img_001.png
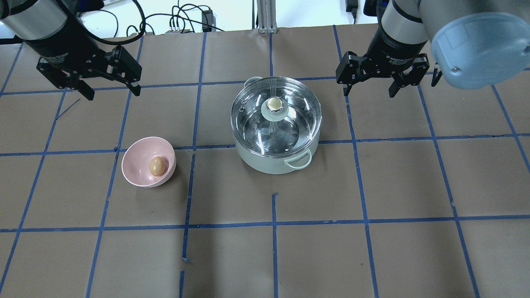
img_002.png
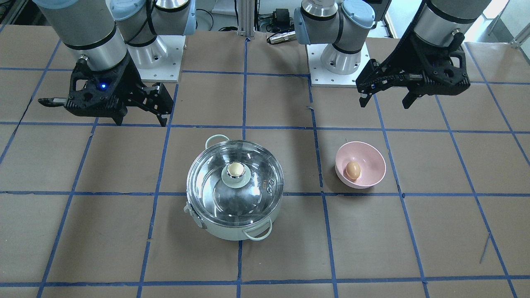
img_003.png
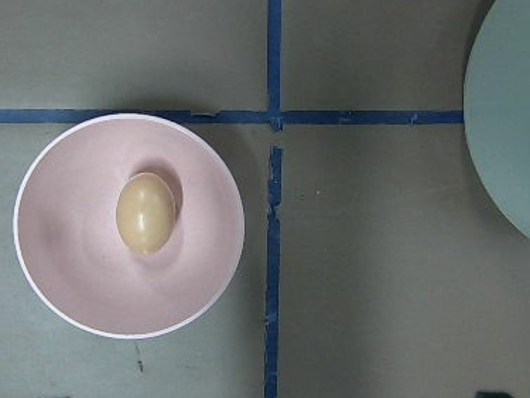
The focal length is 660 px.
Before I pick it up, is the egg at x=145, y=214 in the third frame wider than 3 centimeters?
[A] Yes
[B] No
A
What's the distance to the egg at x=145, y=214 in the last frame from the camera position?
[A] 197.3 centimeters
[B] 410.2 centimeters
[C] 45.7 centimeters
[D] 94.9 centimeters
C
